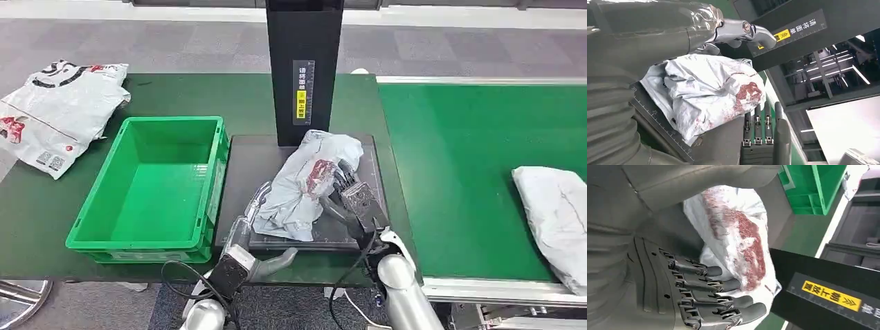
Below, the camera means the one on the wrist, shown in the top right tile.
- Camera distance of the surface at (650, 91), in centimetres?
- 23.4 cm.
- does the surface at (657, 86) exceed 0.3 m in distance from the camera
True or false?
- False.
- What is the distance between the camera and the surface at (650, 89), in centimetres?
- Around 23.6 cm.
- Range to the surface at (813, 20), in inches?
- I'd say 13.7 in.
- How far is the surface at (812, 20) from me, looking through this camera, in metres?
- Roughly 0.347 m.
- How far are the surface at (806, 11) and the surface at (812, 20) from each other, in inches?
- I get 1.0 in.
